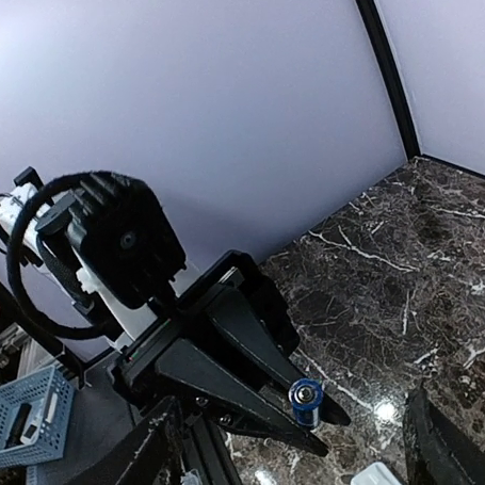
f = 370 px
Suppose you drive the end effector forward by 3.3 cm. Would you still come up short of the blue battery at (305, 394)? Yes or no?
No
